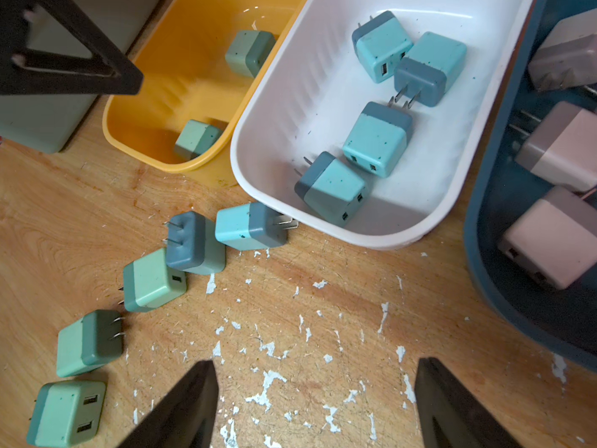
In the wrist-mounted camera's picture, how far above or below the tool's aim does the white tray located at [469, 2] appear, in inches? Leave out the unit. Count up as positive.
=> 5.1
vertical offset of the teal plug located at [382, 43] from the tool axis in the end effector's frame, in inches? Leave out the unit. Count up as positive.
=> 3.9
Determine the axial distance between the fingertips and the blue tray located at [582, 321]. Measure in inches. Leave out the unit.
=> 2.5
Do we move right or left to line up with the white tray located at [469, 2]?
=> right
lateral delta fingertips to the blue tray located at [582, 321]
Measure in inches. Leave out the unit. Count right as positive.
=> 6.2
How much lateral travel brings the tool tip in line with the teal plug located at [382, 43], in inches? Leave out the unit. Use signs: + is right.
=> 2.2
